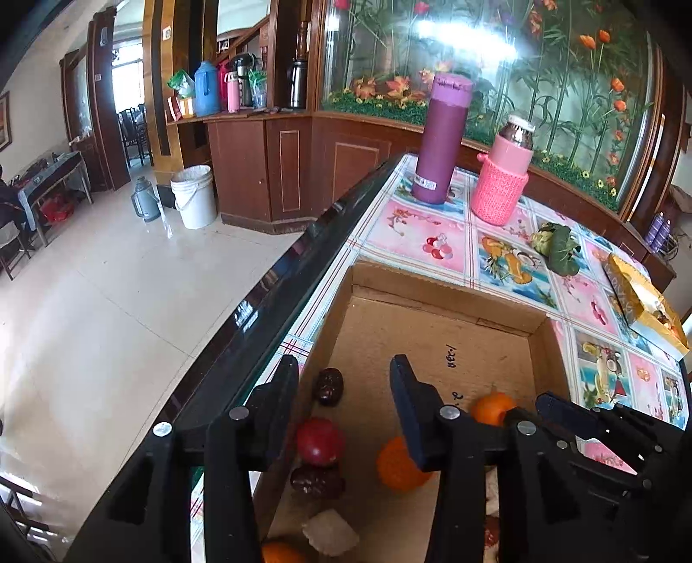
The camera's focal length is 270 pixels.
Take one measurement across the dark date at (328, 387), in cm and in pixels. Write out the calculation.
Actual size ≈ 2.8 cm
Opposite edges: (323, 406), (335, 368)
Apparent size = √((335 - 323)² + (406 - 368)²) = 40 px
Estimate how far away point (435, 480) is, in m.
0.138
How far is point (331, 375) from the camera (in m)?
0.178
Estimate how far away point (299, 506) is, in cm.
12.3
